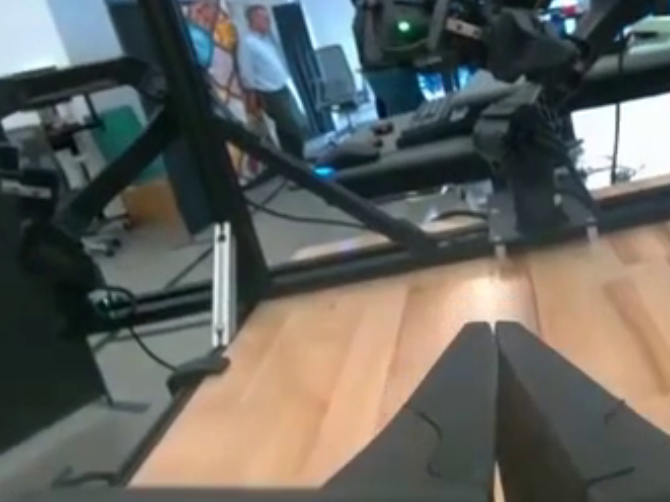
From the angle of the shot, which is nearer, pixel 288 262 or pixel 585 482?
pixel 585 482

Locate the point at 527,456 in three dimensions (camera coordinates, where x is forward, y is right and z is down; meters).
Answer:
(0.077, 0.023, 0.025)

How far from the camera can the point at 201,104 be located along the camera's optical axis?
2.481 feet

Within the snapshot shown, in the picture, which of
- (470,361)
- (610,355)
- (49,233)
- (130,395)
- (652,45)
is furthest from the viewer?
(130,395)

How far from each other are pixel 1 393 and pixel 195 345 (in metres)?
1.897

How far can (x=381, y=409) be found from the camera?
52.2cm

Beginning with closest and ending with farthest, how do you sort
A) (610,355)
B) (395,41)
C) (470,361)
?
(470,361) < (610,355) < (395,41)

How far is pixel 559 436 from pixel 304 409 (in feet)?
1.671

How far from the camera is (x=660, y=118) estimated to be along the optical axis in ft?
3.135

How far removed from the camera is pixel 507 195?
0.852 m

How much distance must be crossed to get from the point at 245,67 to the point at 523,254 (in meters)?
3.702

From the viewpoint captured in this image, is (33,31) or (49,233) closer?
(49,233)

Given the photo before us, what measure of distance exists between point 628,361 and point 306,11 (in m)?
4.407

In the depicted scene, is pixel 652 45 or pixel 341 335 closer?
pixel 341 335

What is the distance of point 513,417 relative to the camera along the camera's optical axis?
0.082 m

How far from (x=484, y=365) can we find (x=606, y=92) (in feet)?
3.280

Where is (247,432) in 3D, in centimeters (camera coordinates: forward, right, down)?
(55.4, -6.8, 14.7)

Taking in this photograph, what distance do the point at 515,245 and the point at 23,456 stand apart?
84.83 inches

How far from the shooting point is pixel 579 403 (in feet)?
0.234

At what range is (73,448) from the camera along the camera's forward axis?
2.330 meters

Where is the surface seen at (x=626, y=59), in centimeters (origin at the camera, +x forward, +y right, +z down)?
(94.6, 45.0, -29.6)

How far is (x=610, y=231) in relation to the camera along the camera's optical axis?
72.4 cm

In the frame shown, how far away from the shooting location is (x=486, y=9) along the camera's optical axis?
0.609 meters
